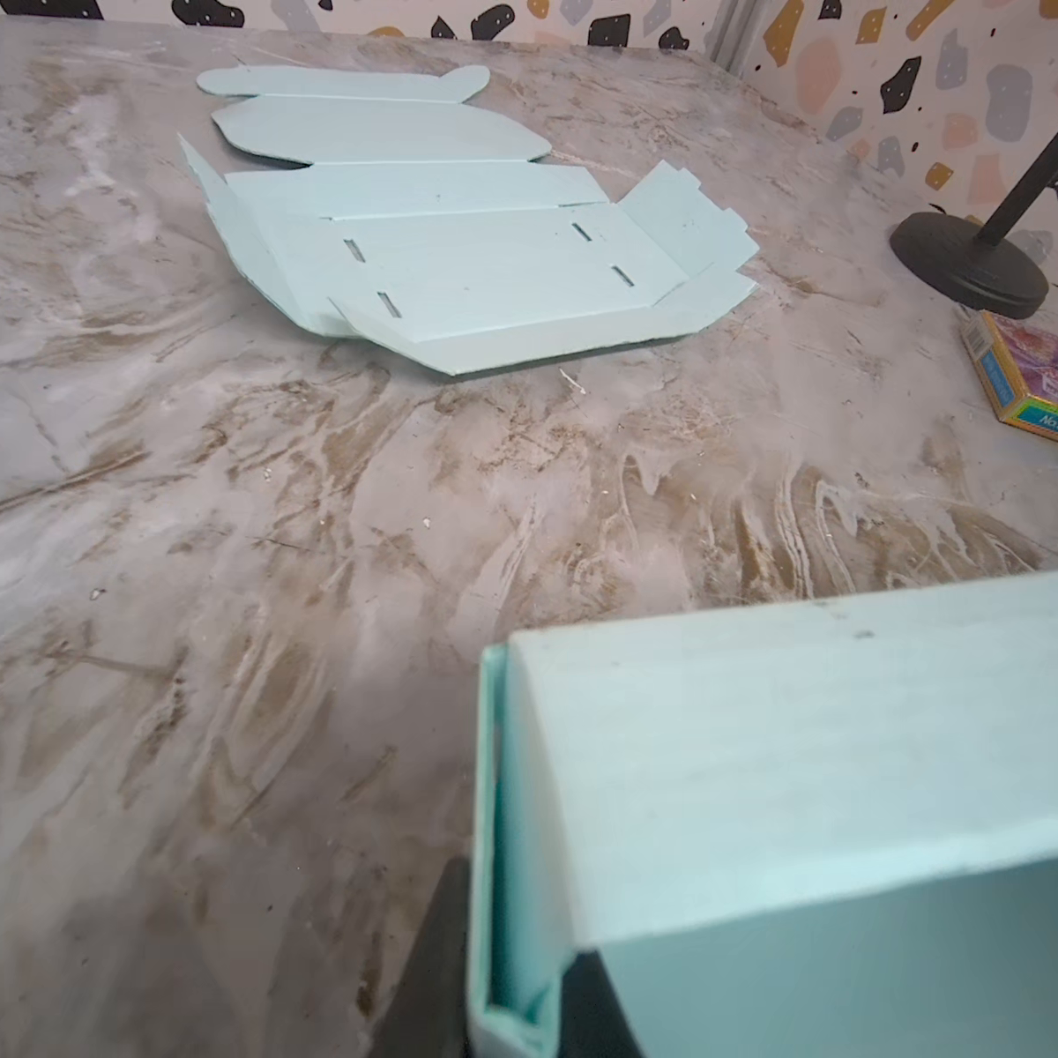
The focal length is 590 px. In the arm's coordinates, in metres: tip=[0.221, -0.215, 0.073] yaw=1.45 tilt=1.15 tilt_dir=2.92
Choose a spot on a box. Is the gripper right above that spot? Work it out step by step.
Box: pixel (1038, 383)
Where the gripper would land: (495, 901)
Offset right in the image ≈ 0.325 m
Offset up in the image ≈ 0.262 m
Image right, in the arm's axes = (cos(yaw), sin(yaw)) = (cos(1.45), sin(1.45)) = (0.121, 0.993)
Image up, in the arm's axes = (-sin(yaw), cos(yaw)) = (-0.993, 0.121)
Move = offset right × image right + offset up × image up = 0.325 × (0.121, 0.993) + 0.262 × (-0.993, 0.121) = (-0.221, 0.354) m
Target = tip + move = (0.221, -0.215) + (-0.221, 0.354) = (0.000, 0.139) m
Distance to move = √((-0.221)² + 0.354²) = 0.417 m
Lined up (within 0.02 m)? 0.417 ≥ 0.02, so no
